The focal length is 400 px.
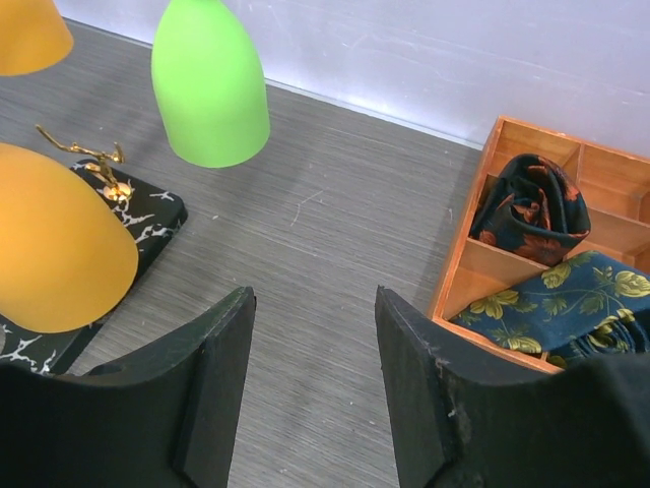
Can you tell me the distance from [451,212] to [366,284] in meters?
0.126

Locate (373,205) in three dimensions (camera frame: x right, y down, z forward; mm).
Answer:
(57, -45, 423)

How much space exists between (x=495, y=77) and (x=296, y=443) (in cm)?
40.5

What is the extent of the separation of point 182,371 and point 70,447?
28 mm

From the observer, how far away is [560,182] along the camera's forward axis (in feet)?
1.094

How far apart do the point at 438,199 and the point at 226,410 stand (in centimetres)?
36.9

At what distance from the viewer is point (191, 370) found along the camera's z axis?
7.9 centimetres

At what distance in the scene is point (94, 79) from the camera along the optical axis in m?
0.522

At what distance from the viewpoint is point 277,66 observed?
525 millimetres

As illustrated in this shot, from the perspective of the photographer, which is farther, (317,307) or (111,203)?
(111,203)

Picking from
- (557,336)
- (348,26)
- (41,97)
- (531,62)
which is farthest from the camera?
(41,97)

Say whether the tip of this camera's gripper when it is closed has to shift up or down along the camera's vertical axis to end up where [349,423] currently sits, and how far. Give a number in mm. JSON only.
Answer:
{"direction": "down", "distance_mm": 121}

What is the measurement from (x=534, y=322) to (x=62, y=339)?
380 mm

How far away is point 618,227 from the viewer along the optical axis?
36.9 cm

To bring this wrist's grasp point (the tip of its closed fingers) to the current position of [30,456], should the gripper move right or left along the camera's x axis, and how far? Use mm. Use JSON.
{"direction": "left", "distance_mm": 27}

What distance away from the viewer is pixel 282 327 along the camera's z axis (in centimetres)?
35.4

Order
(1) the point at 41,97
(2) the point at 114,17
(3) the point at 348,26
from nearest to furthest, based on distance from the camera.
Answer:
(3) the point at 348,26 < (1) the point at 41,97 < (2) the point at 114,17

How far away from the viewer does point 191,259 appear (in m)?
0.388

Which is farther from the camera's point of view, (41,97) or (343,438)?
(41,97)

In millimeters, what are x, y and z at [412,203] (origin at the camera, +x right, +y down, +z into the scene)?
(99, -48, 426)

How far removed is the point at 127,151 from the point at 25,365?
9.84 inches

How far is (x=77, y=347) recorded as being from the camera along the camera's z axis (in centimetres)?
33.4

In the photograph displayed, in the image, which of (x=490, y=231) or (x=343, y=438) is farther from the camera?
(x=490, y=231)

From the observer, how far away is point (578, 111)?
41.0cm

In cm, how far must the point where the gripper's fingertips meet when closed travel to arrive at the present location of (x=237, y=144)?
17.8

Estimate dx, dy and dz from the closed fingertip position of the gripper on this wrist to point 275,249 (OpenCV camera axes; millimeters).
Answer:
(-41, -17, 246)

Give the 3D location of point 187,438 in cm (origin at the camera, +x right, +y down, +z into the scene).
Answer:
(-2.5, 3.6, 7.6)
